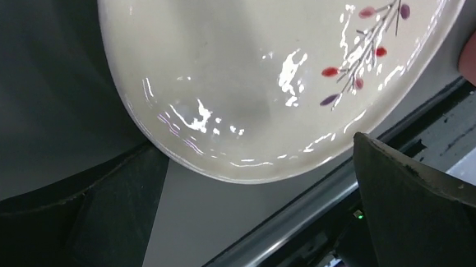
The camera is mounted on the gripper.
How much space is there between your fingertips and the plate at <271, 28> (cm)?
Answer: Approx. 5.2 cm.
